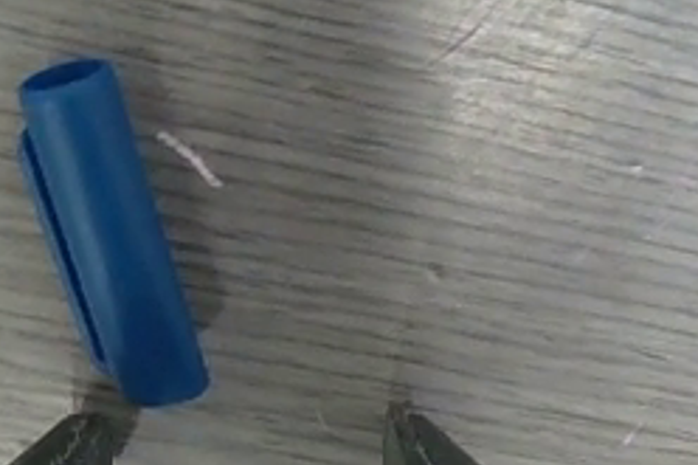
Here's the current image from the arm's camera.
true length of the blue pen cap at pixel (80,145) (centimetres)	4.3
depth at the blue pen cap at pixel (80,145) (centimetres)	12.0
